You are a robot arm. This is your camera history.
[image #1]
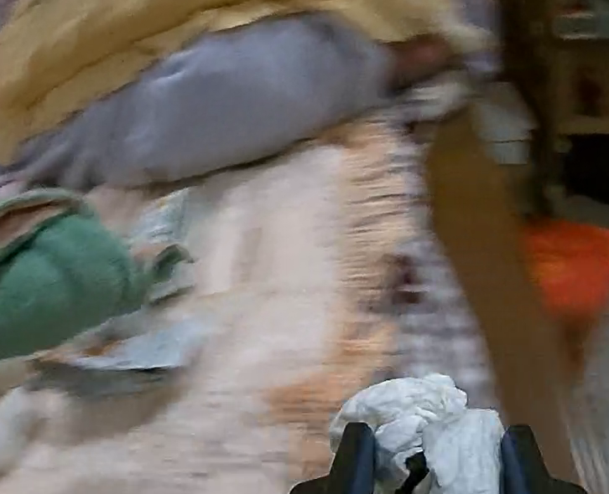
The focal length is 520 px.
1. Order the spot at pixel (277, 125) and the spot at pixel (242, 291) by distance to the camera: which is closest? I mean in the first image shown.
spot at pixel (242, 291)
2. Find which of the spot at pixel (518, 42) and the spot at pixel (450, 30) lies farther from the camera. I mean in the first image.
spot at pixel (518, 42)
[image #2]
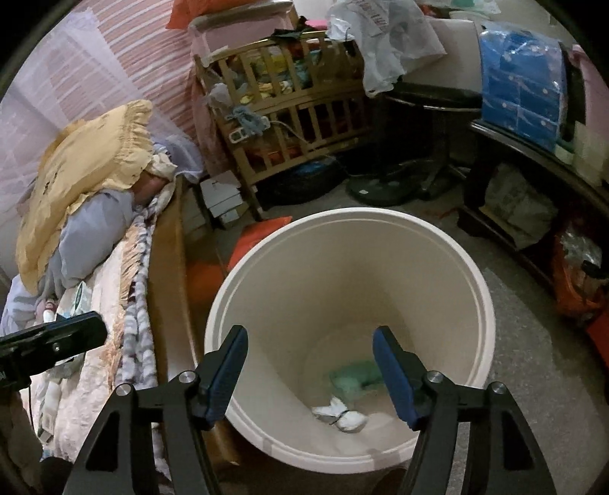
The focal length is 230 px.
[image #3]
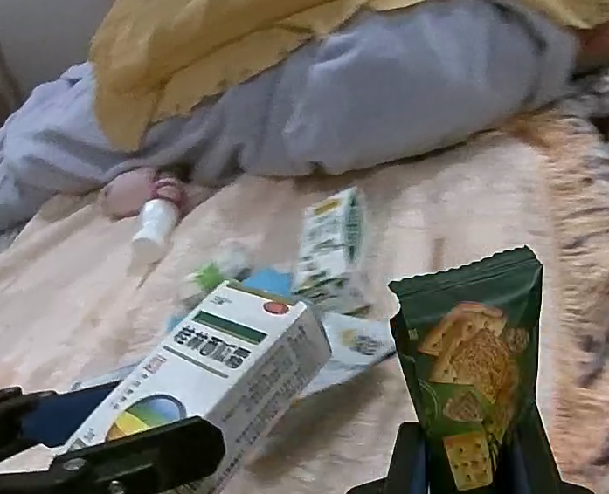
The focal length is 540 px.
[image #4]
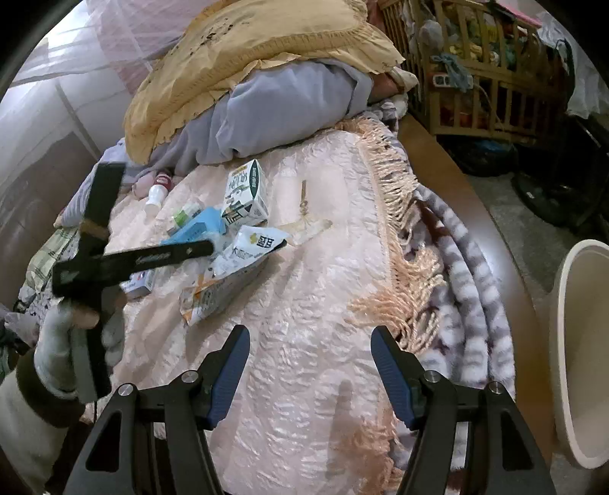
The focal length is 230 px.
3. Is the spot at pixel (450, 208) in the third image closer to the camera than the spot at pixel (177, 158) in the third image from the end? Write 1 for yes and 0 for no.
1
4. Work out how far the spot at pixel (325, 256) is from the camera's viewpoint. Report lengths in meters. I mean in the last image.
0.203
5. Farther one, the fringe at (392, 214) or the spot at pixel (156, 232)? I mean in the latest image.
spot at pixel (156, 232)
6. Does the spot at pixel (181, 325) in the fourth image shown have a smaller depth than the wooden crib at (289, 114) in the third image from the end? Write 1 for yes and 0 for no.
1
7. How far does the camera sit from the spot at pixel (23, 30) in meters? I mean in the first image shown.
0.629
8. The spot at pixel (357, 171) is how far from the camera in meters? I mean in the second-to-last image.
0.532
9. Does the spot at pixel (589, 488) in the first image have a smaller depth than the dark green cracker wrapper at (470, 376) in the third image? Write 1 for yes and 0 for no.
0
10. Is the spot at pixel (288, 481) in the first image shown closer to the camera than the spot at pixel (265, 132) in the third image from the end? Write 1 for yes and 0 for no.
1
